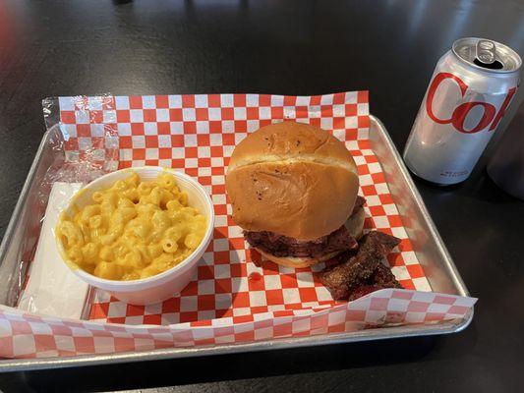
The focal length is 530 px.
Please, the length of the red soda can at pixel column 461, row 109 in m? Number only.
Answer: 0.123
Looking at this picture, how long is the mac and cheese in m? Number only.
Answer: 0.102
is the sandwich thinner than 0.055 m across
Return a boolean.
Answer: False
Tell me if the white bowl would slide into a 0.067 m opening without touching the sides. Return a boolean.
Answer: False
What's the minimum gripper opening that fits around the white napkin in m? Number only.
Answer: 0.045
